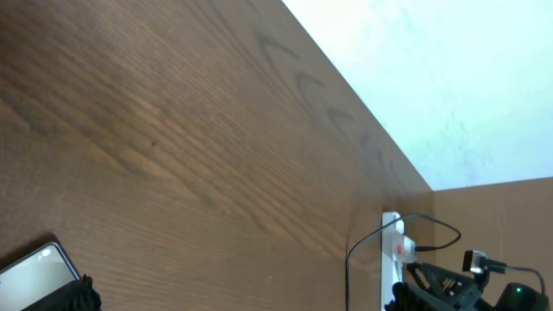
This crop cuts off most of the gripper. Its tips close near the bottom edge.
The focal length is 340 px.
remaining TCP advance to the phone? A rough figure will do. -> 10 cm
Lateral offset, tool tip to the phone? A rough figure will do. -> 14 cm to the left
